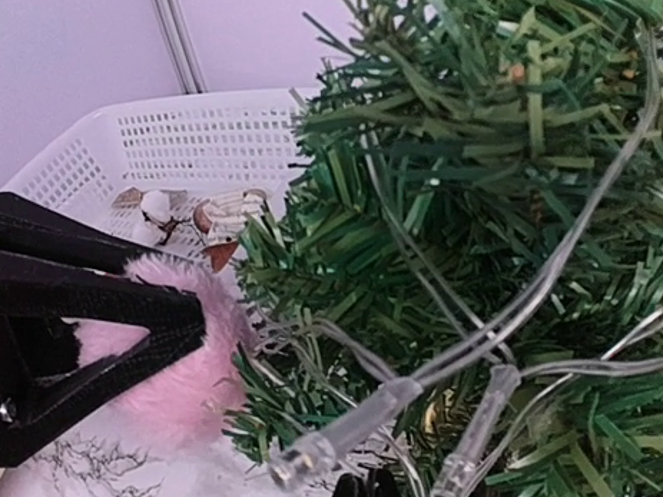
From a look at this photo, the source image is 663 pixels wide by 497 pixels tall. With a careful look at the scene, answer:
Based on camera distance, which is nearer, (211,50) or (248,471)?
(248,471)

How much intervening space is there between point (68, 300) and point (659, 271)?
0.519 ft

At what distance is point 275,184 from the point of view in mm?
501

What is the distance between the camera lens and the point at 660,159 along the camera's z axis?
8.7 cm

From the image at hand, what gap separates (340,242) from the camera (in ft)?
0.401

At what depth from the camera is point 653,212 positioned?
0.099 m

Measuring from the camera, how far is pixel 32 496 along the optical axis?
298 mm

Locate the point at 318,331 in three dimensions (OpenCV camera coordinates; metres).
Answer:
(-0.003, 0.021, 0.126)

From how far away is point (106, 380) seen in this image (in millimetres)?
124

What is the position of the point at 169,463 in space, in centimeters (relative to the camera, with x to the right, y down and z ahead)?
(-11.3, 14.7, 30.7)

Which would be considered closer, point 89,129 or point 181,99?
point 181,99

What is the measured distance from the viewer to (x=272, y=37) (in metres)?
0.646

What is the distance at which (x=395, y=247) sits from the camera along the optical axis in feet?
0.393

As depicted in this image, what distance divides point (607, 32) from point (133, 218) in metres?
0.525

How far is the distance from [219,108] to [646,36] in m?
0.456

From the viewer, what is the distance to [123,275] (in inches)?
5.47

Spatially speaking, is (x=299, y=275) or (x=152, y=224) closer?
(x=299, y=275)

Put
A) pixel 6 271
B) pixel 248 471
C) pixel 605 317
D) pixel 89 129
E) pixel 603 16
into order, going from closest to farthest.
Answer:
pixel 603 16 < pixel 6 271 < pixel 605 317 < pixel 248 471 < pixel 89 129

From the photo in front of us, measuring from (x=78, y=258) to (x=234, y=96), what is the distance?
1.210 ft

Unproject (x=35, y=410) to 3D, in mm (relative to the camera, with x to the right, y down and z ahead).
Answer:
(-85, 46, 119)

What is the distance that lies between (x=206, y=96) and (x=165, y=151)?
3.65 inches

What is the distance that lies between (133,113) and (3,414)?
48.5cm

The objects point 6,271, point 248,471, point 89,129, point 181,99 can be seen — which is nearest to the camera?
point 6,271
